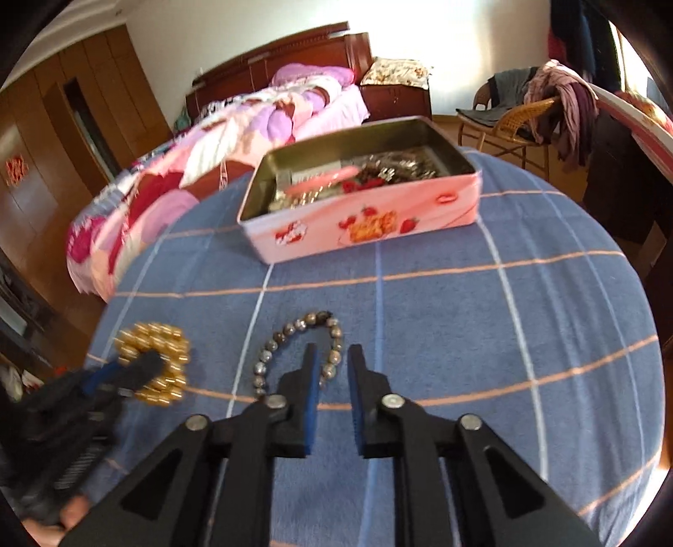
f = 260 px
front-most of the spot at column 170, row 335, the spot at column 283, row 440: the spot at column 283, row 440
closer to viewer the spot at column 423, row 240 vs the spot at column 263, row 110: the spot at column 423, row 240
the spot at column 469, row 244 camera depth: 17.7 centimeters
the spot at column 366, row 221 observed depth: 18.8 centimeters
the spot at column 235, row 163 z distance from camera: 61.1 centimeters
